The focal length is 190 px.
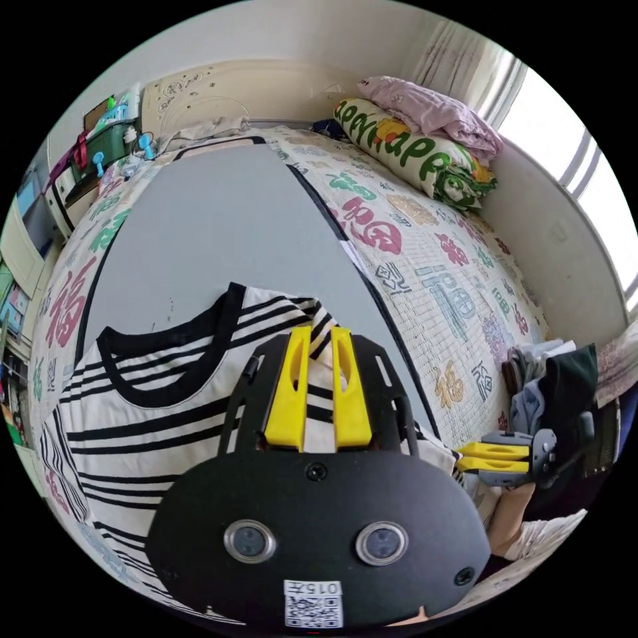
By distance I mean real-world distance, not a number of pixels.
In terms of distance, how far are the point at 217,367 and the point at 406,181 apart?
1073mm

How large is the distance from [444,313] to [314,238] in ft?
0.973

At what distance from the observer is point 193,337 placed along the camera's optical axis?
0.201 m

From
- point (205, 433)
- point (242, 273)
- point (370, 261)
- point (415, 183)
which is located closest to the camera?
point (205, 433)

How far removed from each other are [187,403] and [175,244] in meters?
0.284

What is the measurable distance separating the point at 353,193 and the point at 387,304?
1.333ft

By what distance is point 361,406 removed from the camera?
72mm

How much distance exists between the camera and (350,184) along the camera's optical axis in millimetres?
516

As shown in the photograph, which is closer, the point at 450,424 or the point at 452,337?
the point at 450,424

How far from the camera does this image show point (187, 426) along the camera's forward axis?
0.157m

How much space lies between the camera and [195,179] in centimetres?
38.1

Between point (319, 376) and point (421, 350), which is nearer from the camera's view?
point (319, 376)

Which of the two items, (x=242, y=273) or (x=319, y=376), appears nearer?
(x=319, y=376)

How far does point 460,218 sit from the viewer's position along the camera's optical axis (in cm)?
71.0

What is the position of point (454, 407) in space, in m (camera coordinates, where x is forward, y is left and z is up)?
(0.248, -0.225, -0.138)

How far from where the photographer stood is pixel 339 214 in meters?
0.400

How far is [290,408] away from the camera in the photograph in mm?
71

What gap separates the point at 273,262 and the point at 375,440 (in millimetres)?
279

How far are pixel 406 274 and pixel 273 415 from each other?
0.374 m

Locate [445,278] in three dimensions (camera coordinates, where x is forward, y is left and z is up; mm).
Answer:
(392, -308, 115)

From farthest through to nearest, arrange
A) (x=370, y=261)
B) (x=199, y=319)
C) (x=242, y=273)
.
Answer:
(x=370, y=261)
(x=242, y=273)
(x=199, y=319)

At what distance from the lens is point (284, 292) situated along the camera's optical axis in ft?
0.853

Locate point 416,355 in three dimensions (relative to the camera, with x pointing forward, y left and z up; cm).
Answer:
(27.1, -15.1, -4.9)
